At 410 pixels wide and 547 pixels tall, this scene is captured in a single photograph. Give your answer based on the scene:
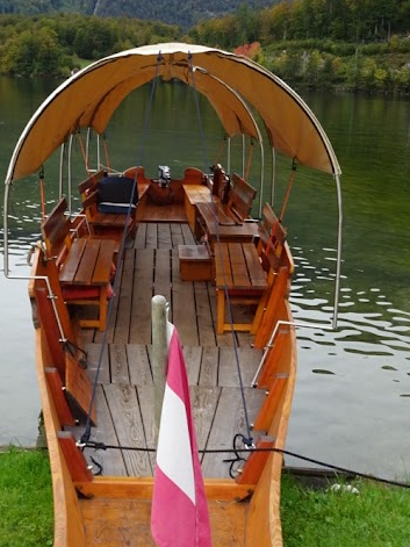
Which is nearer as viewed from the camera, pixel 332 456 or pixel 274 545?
pixel 274 545

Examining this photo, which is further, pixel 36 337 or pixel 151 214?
pixel 151 214

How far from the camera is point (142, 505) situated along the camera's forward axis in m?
5.19

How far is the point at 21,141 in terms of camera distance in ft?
25.1

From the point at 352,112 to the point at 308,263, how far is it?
4822 centimetres

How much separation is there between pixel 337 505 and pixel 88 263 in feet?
14.1

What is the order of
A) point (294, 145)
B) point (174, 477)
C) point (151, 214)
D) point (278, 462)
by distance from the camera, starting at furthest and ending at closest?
1. point (151, 214)
2. point (294, 145)
3. point (278, 462)
4. point (174, 477)

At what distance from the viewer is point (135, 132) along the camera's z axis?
4268 cm

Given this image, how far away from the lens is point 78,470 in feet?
17.2

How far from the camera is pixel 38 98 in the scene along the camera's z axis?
67032 mm

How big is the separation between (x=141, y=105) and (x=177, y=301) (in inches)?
2528

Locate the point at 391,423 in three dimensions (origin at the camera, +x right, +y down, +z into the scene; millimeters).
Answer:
(2409, 1927, 9320)

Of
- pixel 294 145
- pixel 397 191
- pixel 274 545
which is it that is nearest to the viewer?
pixel 274 545

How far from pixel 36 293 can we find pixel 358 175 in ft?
81.7

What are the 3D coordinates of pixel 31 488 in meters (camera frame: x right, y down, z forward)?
(-1.56, 1.93, 6.44)

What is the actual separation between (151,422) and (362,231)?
14.7 metres

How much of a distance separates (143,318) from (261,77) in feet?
10.9

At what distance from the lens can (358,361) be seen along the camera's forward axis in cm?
1125

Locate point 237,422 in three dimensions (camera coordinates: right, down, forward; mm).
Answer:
(298, 1374, 6655)

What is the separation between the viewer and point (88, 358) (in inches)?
314

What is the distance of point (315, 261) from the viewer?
1684 centimetres

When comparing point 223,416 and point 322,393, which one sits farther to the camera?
point 322,393

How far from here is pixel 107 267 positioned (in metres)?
8.74
